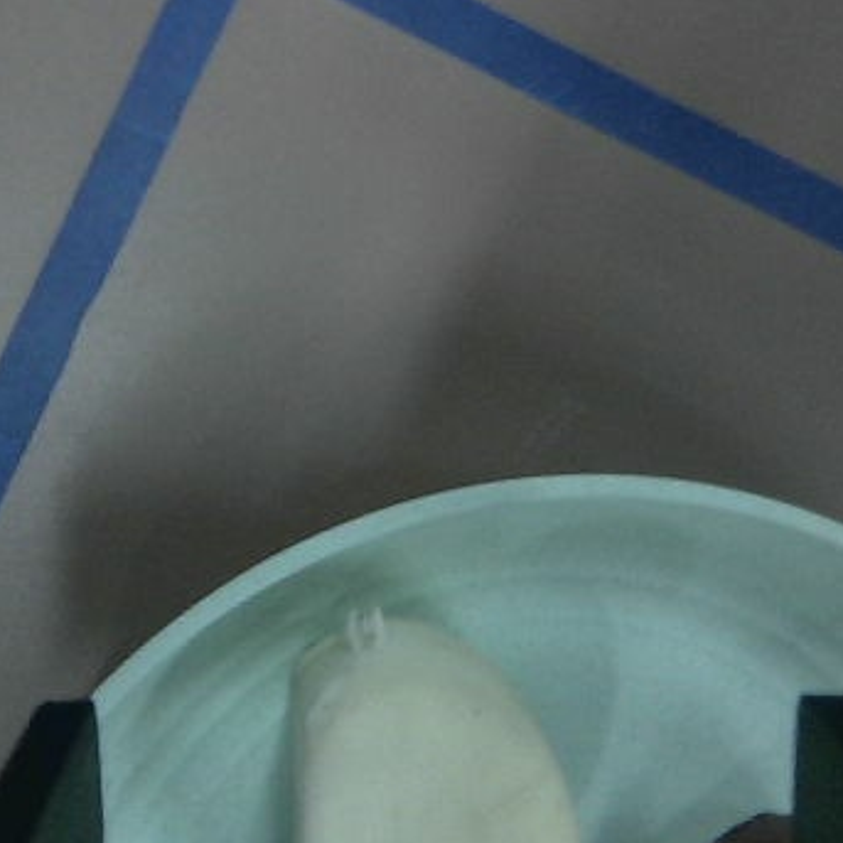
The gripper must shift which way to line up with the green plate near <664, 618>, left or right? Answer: Right.
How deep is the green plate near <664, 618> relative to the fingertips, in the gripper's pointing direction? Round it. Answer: 3cm.
